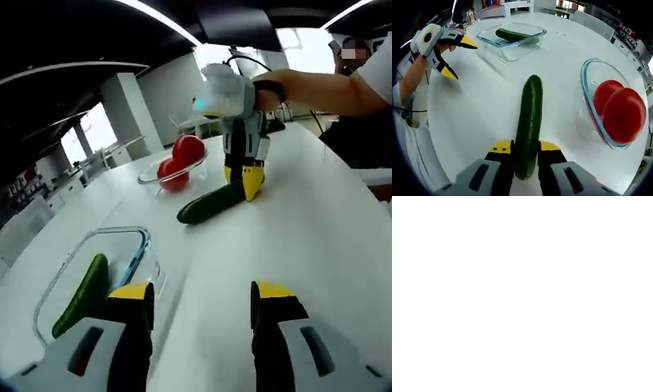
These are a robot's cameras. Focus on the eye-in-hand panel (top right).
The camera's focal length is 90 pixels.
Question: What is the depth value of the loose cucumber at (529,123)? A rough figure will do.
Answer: 10 centimetres

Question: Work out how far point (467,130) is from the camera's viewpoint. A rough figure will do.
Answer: 13 centimetres

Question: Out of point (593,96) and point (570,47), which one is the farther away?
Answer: point (570,47)

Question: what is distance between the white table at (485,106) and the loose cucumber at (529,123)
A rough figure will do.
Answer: 9 centimetres

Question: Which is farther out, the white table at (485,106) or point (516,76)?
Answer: point (516,76)

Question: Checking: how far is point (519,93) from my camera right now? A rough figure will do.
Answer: 16 centimetres

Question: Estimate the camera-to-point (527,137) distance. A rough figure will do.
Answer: 10 centimetres

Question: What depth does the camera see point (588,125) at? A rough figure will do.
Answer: 12 centimetres

